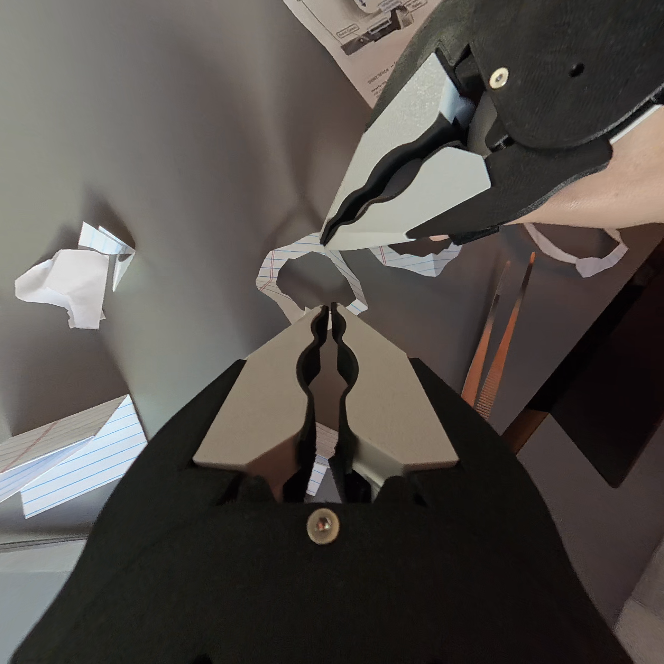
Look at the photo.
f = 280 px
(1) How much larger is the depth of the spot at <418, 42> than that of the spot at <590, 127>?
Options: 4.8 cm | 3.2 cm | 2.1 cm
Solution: 3.2 cm
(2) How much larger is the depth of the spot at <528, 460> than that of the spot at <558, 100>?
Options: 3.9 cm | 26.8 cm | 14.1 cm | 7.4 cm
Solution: 14.1 cm
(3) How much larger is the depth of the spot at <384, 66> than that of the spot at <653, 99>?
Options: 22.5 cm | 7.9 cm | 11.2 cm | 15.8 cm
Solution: 15.8 cm
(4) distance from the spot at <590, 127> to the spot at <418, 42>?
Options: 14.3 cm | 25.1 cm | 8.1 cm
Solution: 8.1 cm
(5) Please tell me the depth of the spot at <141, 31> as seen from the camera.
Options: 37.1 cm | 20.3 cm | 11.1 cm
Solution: 20.3 cm
